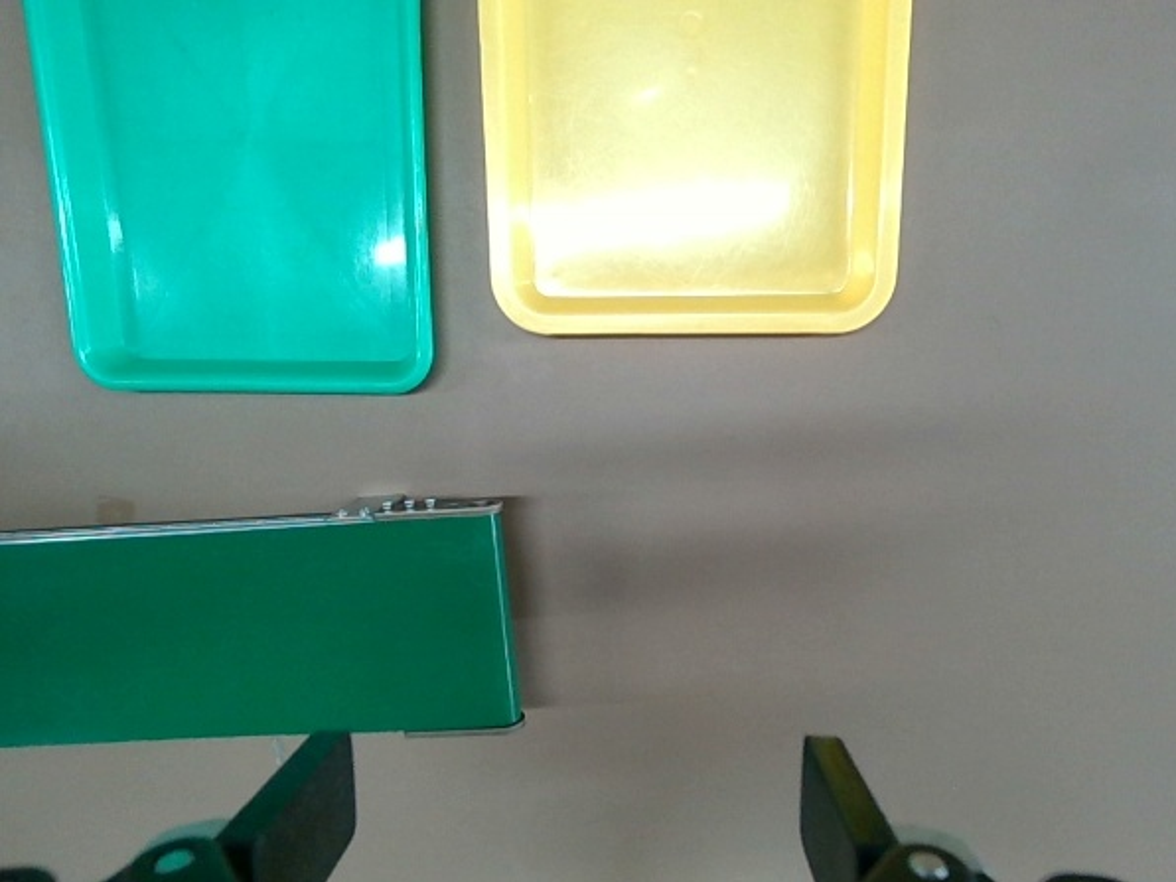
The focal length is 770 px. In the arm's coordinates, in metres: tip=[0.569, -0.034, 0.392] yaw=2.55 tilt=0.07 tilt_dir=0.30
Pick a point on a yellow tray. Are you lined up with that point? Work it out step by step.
Yellow tray: pixel (695, 156)
Going straight down, the gripper lands at: (640, 465)
Offset right in the image ~ 0.040 m
Offset up in the image ~ 0.210 m
Image right, in the arm's axes = (cos(yaw), sin(yaw)) = (cos(2.55), sin(2.55)) = (-0.830, 0.558)
Image up, in the arm's axes = (-sin(yaw), cos(yaw)) = (-0.558, -0.830)
Move = offset right * image right + offset up * image up = 0.040 * (-0.830, 0.558) + 0.210 * (-0.558, -0.830) = (-0.150, -0.152) m
Goal = tip + move = (0.569, -0.034) + (-0.150, -0.152) = (0.419, -0.186) m
Distance to move = sqrt((-0.150)**2 + (-0.152)**2) = 0.214 m
Lined up (within 0.02 m)? 0.214 >= 0.02, so no
